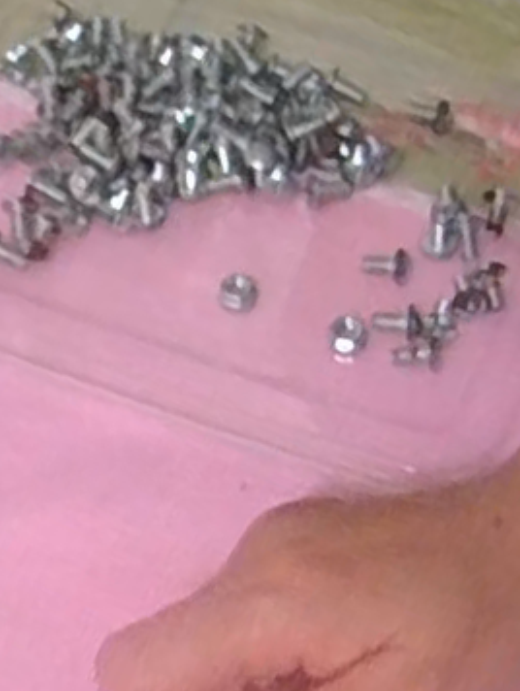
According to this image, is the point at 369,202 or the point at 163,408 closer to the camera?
the point at 163,408

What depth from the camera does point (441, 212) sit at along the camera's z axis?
1.200 feet

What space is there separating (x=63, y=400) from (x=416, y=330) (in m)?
0.107

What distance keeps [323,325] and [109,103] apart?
0.111 m

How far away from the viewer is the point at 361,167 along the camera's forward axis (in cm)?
38.2

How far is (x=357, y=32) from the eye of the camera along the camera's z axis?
1.397 feet

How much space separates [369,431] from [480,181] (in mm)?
105

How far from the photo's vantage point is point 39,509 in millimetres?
330

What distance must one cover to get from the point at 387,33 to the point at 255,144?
8.2 centimetres

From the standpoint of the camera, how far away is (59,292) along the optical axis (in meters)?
0.366

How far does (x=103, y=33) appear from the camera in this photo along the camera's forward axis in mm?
418

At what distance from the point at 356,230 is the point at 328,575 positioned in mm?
160

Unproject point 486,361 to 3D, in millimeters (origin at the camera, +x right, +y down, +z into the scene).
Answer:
(69, 5, 345)

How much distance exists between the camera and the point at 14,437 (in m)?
0.344

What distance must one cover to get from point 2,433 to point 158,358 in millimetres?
51

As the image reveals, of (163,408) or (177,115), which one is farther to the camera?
(177,115)

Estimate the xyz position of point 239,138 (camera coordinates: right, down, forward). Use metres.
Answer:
(-0.006, -0.068, 0.385)

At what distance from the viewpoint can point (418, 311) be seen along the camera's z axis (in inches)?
13.64

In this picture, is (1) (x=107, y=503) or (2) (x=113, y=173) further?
(2) (x=113, y=173)

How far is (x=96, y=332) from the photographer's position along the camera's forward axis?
35.8 centimetres

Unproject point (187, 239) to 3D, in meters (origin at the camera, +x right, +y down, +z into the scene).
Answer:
(-0.023, -0.034, 0.375)
